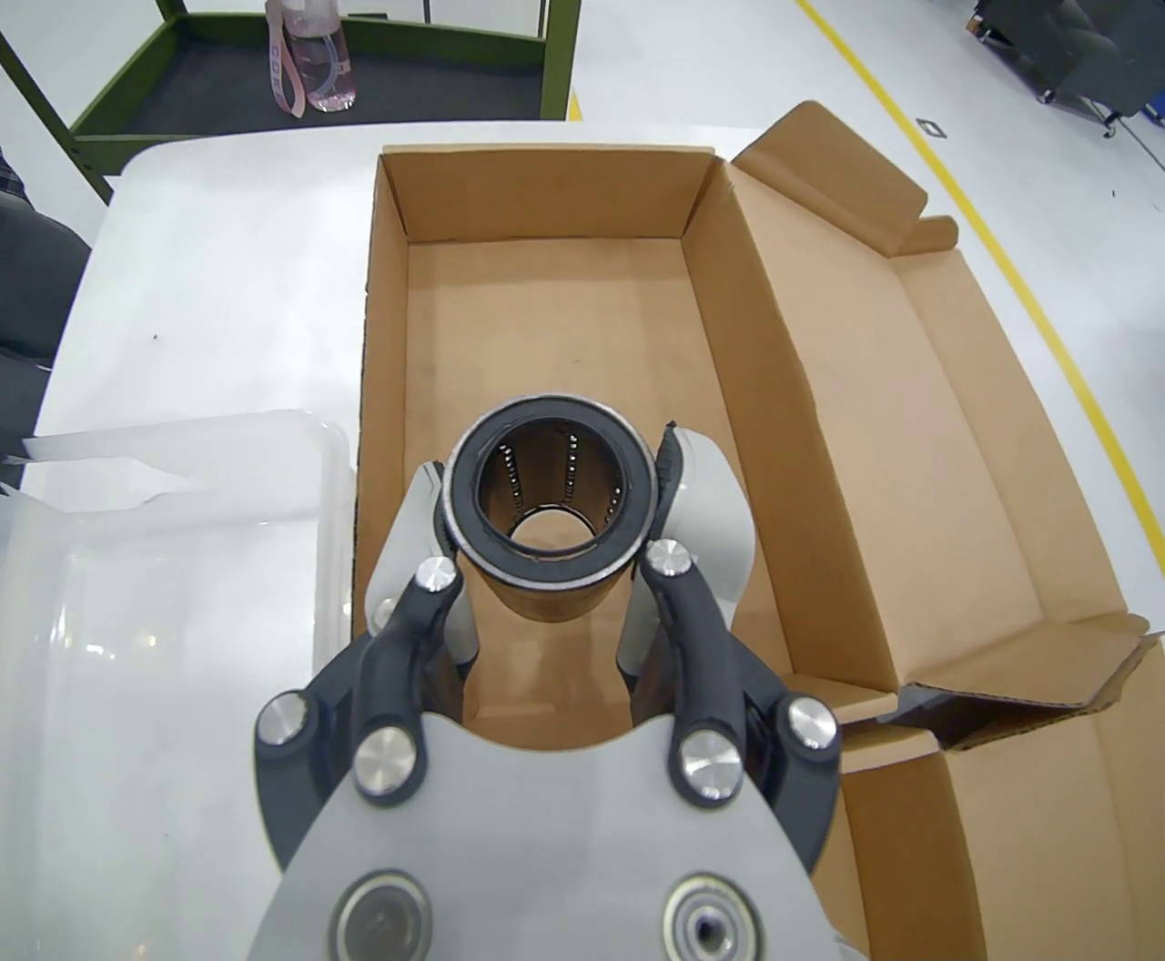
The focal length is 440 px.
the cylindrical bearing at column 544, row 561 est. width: 5 centimetres
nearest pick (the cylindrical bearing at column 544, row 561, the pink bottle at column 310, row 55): the cylindrical bearing
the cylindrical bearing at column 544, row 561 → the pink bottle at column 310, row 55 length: 86 centimetres
